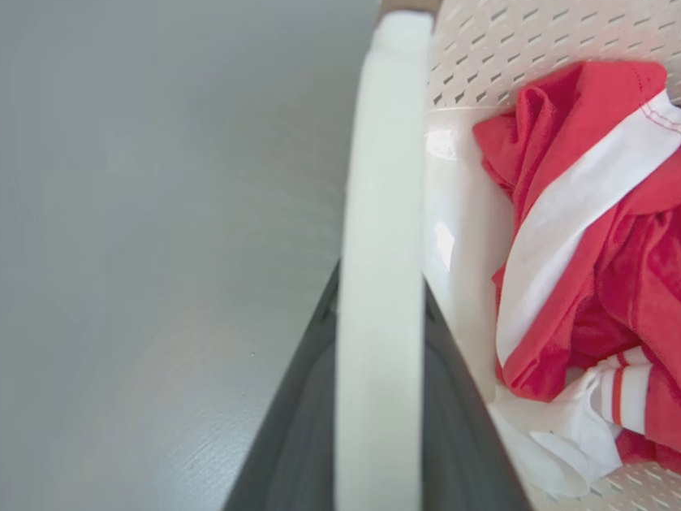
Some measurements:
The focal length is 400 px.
Input: Which is closest to the camera between point <669, 186> and point <322, 153>?
Output: point <669, 186>
Input: Which is closest to the camera between point <75, 28> and point <644, 102>?
Output: point <644, 102>
Input: What's the spatial distance between point <319, 105> and point <322, 153>? In inches, please.
Output: 1.0
